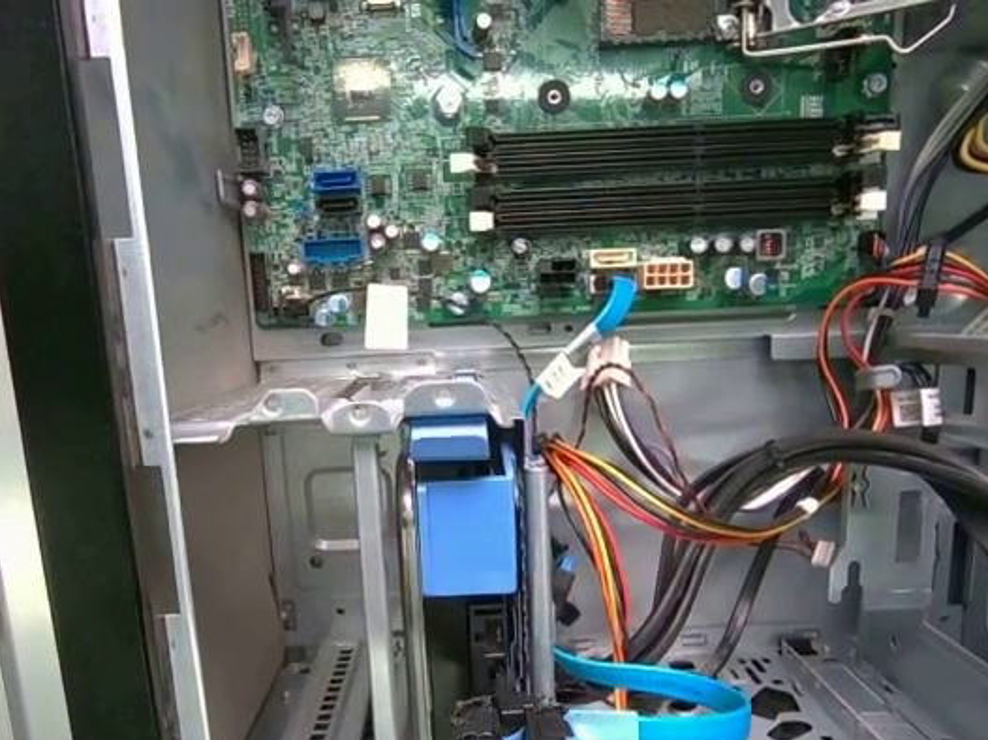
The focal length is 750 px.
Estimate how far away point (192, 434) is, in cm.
15.8
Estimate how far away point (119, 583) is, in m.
0.148
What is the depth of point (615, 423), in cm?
28.6
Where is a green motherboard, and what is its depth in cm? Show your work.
Location: (453, 151)
Edges: (241, 163), (879, 163)
Span in the image = 879 - 241 = 638 px
Actual span ~ 23.5 cm
Depth = focal length * actual span / span in the image = 750 * 23.5 / 638 = 27.6 cm
